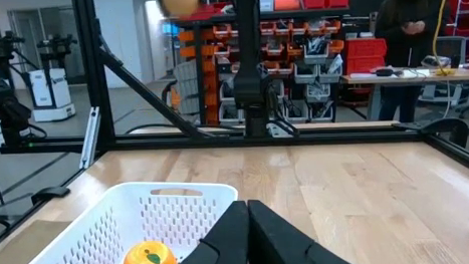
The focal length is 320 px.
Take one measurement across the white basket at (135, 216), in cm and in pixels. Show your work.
Physical size: about 19.8 cm
Edges: (31, 261), (237, 194)
Size in pixels = sqrt((237 - 31)^2 + (261 - 194)^2) = 217 px
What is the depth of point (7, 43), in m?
3.457
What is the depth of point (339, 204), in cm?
47.0
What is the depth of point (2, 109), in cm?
72.5
